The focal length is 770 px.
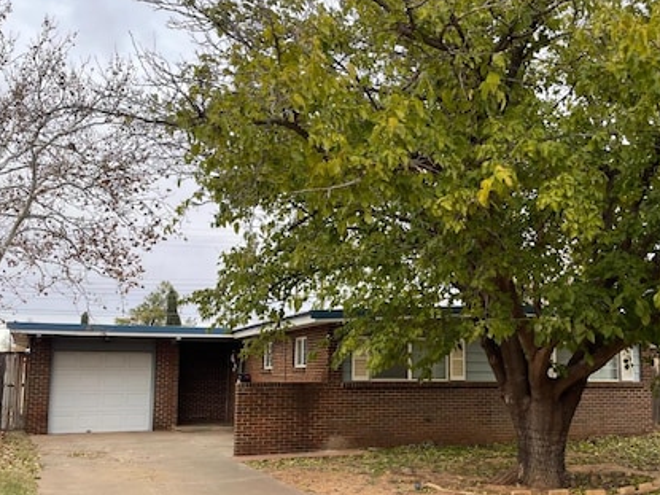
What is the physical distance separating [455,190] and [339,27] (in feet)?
8.19

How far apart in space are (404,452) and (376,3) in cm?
907

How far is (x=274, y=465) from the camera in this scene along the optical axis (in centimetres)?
1274

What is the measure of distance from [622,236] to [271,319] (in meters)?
5.45

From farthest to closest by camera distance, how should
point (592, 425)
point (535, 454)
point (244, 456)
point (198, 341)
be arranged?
point (198, 341), point (592, 425), point (244, 456), point (535, 454)

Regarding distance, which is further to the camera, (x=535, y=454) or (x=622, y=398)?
(x=622, y=398)

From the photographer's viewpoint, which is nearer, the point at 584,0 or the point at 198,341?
the point at 584,0

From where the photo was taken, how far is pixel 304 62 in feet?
22.1

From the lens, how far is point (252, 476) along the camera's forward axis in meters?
11.6

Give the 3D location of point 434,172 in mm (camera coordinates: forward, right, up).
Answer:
(7420, 1019, 724)

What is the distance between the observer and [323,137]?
6407 millimetres

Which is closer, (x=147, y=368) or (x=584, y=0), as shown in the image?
(x=584, y=0)

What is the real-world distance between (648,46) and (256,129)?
344 cm

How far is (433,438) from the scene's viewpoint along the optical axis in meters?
15.5

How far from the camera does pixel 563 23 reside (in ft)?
27.9

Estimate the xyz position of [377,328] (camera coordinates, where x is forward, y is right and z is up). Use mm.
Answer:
(10929, 685, -1159)

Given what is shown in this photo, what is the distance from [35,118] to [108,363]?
7718 mm

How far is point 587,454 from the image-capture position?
47.1 ft

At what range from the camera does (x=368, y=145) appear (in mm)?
6651

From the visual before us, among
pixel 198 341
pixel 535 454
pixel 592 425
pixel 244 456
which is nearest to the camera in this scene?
pixel 535 454

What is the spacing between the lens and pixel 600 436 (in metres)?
17.0

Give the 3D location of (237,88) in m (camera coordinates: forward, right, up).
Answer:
(7.02, -0.81, 1.41)

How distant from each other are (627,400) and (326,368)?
7509mm
